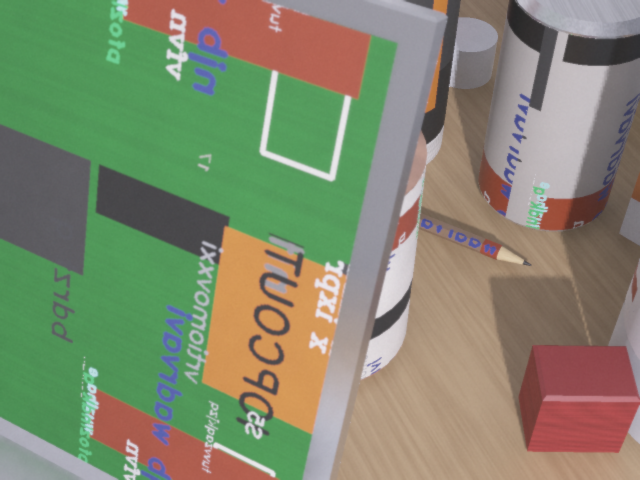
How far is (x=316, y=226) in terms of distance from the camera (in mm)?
285

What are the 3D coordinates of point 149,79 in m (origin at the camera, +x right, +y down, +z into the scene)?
(-0.051, -0.048, 0.293)

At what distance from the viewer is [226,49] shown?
0.277m

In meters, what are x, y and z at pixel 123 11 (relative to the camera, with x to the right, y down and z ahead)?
(-0.058, -0.067, 0.288)

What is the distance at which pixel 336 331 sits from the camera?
296 millimetres

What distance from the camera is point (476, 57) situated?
1.805ft

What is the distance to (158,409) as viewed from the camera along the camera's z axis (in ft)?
1.125

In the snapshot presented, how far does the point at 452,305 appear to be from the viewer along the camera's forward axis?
454 mm

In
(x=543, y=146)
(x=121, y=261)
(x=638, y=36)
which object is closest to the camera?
(x=121, y=261)

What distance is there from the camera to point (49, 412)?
0.370 metres

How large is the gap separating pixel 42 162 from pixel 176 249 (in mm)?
56

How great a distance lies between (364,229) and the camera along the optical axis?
0.915ft

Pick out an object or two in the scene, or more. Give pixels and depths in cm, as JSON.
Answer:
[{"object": "cap", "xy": [473, 53], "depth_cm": 54.8}]

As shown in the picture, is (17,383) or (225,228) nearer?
(225,228)

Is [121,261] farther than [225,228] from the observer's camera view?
Yes

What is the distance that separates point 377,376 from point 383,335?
28 millimetres

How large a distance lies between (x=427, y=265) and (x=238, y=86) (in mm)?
213
